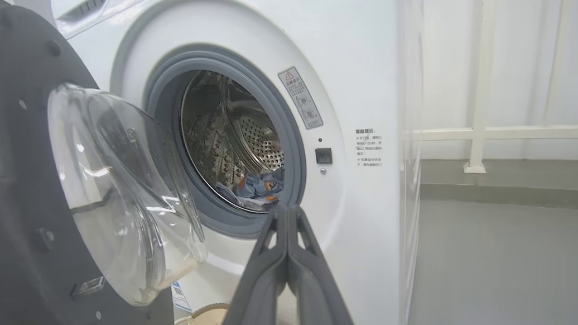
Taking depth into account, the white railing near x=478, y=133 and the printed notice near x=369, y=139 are 41 in apart.
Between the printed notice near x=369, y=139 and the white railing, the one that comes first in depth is the printed notice.
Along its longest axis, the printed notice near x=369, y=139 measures 2 in.
